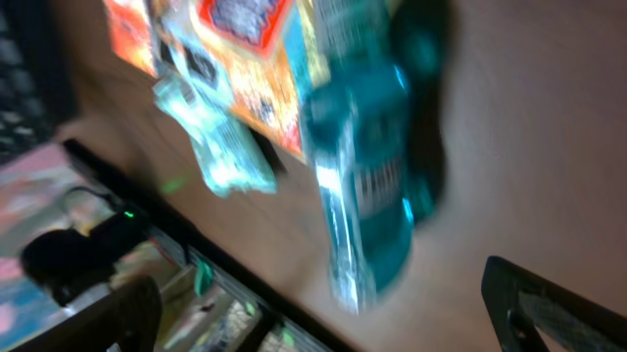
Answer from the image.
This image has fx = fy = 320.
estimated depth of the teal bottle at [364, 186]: 15.8cm
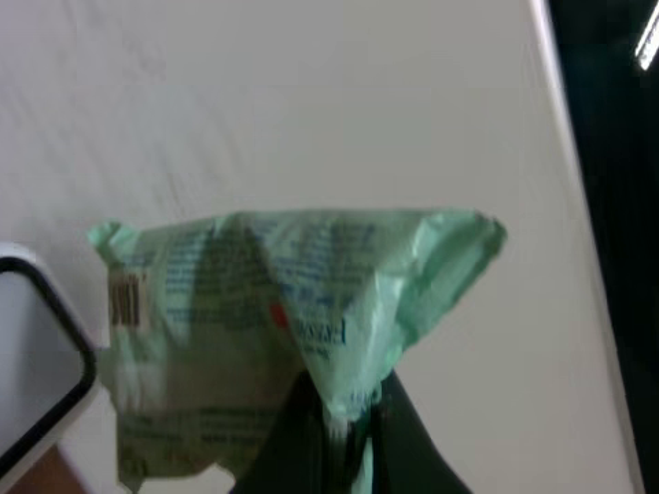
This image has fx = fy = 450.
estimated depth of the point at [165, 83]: 21.1cm
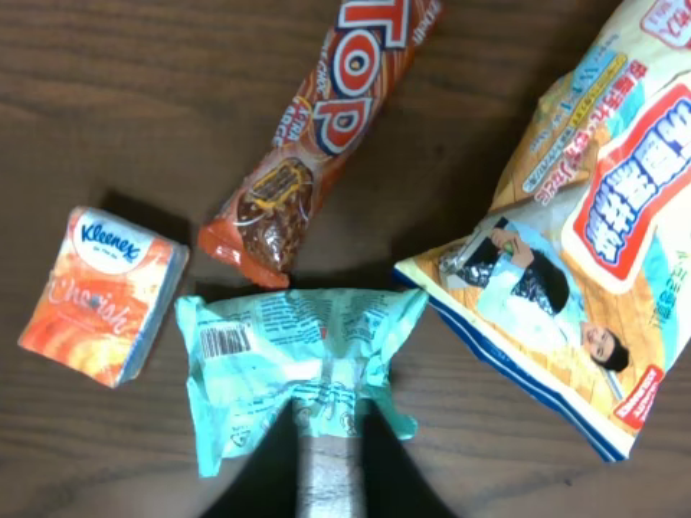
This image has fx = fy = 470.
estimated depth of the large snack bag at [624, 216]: 20.7cm
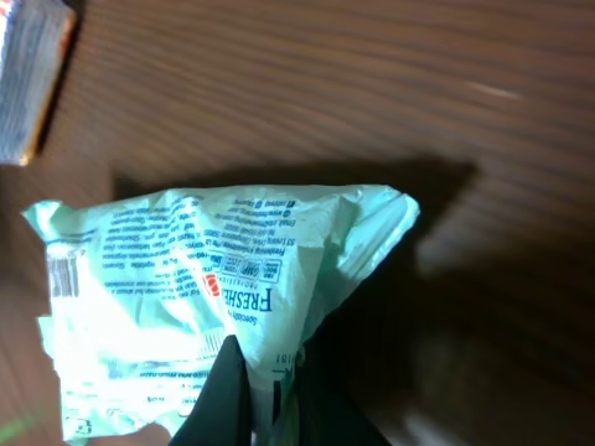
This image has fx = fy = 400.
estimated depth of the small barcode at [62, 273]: 11.9cm
